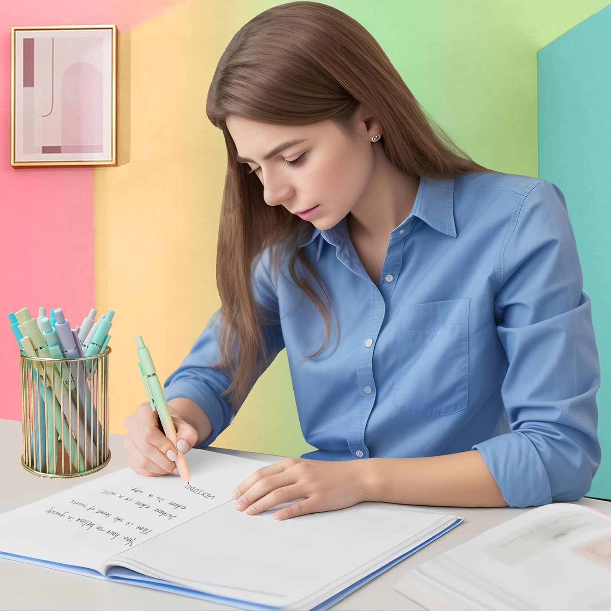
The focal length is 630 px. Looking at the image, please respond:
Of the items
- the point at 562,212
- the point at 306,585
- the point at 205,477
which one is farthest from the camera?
the point at 562,212

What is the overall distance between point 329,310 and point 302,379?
0.44 feet

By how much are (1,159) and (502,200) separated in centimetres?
195

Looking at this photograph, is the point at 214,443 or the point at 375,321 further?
the point at 214,443

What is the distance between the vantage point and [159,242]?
2.30 m

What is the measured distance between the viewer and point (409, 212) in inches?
43.4

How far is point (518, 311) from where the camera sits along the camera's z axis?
897 mm

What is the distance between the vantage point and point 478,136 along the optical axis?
2117mm

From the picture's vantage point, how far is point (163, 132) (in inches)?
88.5

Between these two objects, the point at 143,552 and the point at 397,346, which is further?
the point at 397,346

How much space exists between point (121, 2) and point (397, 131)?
167 centimetres

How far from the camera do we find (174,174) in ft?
7.42

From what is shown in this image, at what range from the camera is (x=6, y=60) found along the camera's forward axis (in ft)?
7.37

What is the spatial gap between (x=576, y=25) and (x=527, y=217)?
1254 millimetres

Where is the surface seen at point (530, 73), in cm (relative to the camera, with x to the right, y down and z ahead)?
(74, -77, 207)

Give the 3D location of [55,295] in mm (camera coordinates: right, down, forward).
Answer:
(-923, -35, 2314)

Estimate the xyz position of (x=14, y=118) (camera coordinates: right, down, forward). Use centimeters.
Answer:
(-103, -66, 222)

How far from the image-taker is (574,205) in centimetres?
186

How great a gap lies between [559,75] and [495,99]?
0.22 metres

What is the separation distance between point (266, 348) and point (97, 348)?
1.51ft

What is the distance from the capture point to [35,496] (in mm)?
799

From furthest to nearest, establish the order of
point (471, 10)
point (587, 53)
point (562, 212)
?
point (471, 10)
point (587, 53)
point (562, 212)

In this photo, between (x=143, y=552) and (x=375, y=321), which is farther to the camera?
(x=375, y=321)
